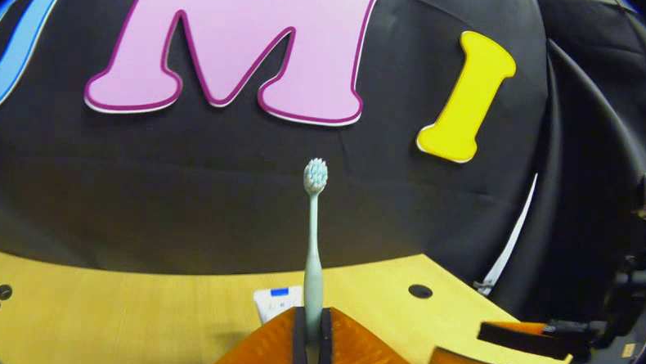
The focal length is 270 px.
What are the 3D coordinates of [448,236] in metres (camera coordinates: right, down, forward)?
(0.322, 0.154, 0.601)

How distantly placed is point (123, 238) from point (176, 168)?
0.167m

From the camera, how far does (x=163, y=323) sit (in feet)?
0.909

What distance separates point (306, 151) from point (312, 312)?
281 millimetres

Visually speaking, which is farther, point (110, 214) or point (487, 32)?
point (487, 32)

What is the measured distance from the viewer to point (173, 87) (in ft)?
0.828

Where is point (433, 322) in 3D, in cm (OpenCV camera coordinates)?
(20.1, 28.1, 37.5)

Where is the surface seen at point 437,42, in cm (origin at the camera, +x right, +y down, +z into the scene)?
(19.7, -27.7, 36.3)

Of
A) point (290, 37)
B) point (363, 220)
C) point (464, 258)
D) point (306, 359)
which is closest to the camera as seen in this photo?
point (306, 359)

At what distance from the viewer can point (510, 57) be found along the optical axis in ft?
1.404

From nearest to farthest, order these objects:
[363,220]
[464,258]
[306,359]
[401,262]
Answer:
[306,359] < [363,220] < [401,262] < [464,258]

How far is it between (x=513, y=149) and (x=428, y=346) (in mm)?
563

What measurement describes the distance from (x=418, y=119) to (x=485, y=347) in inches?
18.51

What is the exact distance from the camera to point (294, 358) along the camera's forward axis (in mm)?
77

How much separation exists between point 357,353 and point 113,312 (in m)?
0.403

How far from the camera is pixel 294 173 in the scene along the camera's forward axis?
1.248 feet

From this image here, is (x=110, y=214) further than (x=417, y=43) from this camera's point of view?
No

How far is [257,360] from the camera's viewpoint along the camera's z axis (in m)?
0.074

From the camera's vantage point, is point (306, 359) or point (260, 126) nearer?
point (306, 359)

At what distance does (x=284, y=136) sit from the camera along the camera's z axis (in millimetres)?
347

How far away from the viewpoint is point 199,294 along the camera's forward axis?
37.0 cm

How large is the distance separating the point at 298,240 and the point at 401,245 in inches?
9.98

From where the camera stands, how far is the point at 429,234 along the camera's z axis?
571 millimetres
